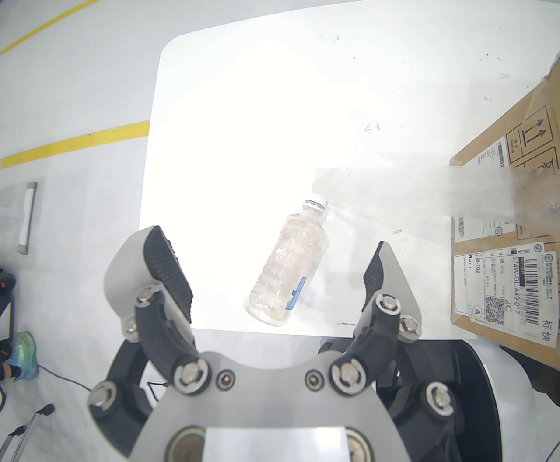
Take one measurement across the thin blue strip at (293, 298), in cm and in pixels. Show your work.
Physical size ≈ 4.6 cm
Edges: (288, 310), (303, 277)
Size in pixels = √((303 − 288)² + (310 − 277)²) = 36 px
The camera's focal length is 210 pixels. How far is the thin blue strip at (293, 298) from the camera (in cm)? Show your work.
Depth = focal length × physical size ÷ size in pixels = 210 × 4.6 ÷ 36 = 26.8 cm
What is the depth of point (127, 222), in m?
1.085
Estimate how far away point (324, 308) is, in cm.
30.3
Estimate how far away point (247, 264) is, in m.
0.333
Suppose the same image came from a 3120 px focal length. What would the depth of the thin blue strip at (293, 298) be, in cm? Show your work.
Depth = focal length × physical size ÷ size in pixels = 3120 × 4.6 ÷ 36 = 398.7 cm
